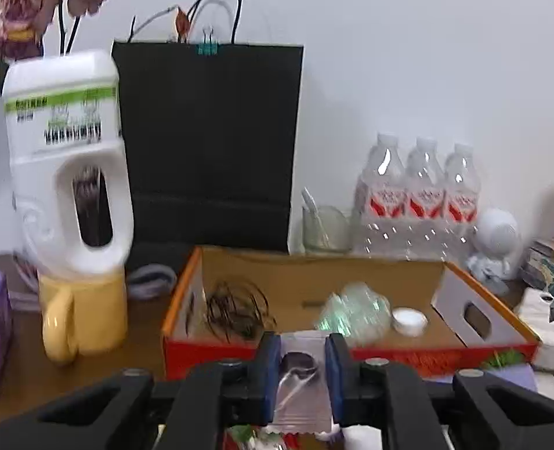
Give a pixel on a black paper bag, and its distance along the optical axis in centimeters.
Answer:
[207, 144], 52.9 centimeters

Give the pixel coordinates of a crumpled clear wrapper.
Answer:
[356, 308]

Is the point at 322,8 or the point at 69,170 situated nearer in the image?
the point at 69,170

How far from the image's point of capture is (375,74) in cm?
61.2

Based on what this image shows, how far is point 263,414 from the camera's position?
0.094m

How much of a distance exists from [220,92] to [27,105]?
25.0cm

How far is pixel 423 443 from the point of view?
63 millimetres

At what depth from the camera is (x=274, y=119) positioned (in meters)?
0.518

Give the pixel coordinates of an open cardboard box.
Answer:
(202, 356)

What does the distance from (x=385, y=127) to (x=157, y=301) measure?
1.351ft

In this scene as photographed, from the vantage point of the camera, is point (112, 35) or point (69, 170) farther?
point (112, 35)

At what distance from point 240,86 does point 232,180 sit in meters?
0.117

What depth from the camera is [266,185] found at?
536mm

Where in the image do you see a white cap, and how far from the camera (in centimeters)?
(409, 321), 48.7 centimeters

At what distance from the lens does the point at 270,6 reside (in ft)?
1.904

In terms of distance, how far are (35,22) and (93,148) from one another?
0.667ft

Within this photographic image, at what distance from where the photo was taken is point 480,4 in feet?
1.897

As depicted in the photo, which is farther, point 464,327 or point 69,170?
point 464,327

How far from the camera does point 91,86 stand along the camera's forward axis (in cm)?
34.3

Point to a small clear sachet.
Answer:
(298, 370)

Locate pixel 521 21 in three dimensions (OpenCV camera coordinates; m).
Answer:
(0.402, -0.345, 0.584)

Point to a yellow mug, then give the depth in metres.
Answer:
(86,318), 0.384 metres

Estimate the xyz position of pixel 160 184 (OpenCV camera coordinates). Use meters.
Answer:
(-0.149, -0.052, 0.538)
